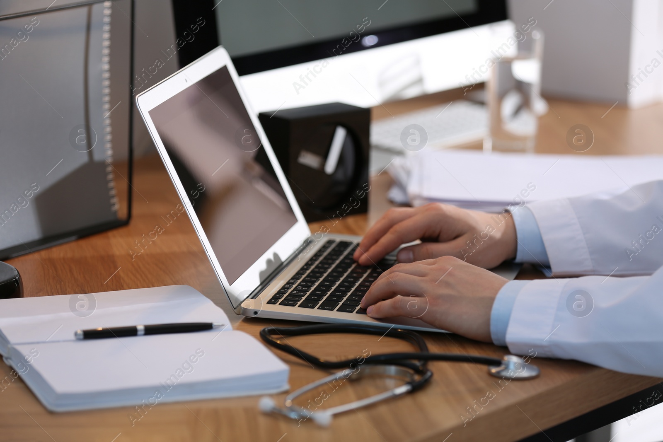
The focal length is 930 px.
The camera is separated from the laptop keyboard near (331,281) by 92.8 cm.
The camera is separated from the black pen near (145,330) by 81.0 cm.
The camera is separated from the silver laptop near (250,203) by 96.6 cm.
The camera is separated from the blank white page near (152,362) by 76.8 cm.
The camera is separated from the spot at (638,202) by 99.2 cm.
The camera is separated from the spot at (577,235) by 98.6 cm.
